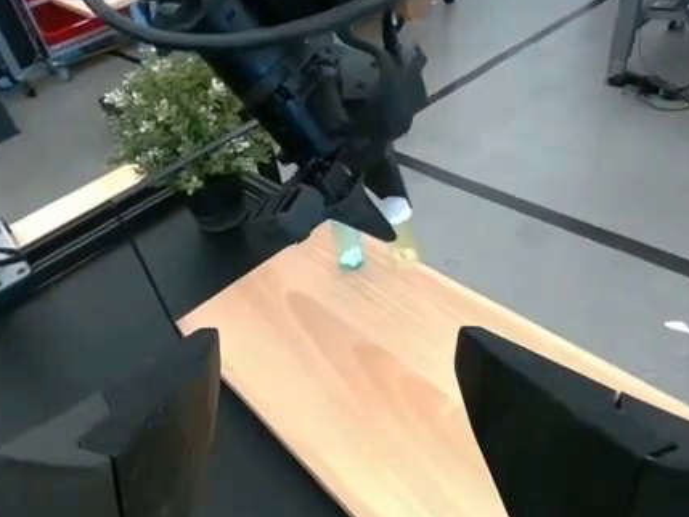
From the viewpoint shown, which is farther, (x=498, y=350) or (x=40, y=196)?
(x=40, y=196)

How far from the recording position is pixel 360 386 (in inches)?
14.99

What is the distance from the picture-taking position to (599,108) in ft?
7.802

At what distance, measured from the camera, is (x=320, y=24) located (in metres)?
0.279

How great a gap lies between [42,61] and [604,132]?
3708mm

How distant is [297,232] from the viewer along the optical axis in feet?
1.048

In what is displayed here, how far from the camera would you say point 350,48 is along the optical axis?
1.034ft

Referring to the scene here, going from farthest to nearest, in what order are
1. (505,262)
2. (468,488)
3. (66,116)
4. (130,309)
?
(66,116) > (505,262) > (130,309) > (468,488)

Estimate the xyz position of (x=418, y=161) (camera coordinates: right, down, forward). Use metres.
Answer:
(0.310, -0.418, 2.278)

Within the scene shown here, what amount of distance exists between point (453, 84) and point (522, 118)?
19.66 inches

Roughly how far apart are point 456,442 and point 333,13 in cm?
26.7

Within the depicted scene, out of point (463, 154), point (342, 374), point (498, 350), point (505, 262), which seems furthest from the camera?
point (463, 154)

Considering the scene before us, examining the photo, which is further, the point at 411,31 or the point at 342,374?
the point at 411,31

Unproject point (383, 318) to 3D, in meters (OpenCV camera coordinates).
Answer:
(0.030, 0.049, 0.426)

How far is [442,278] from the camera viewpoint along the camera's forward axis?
450 millimetres

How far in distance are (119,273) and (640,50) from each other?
285.4cm

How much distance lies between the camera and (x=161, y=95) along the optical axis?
1.577 feet

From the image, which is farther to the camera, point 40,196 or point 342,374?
point 40,196

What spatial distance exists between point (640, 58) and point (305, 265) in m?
2.700

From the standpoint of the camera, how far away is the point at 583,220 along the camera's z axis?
1.854 meters

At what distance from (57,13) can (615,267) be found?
388.8 centimetres

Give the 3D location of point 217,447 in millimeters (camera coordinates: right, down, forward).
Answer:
(-102, 151, 405)

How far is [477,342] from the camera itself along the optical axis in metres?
0.099
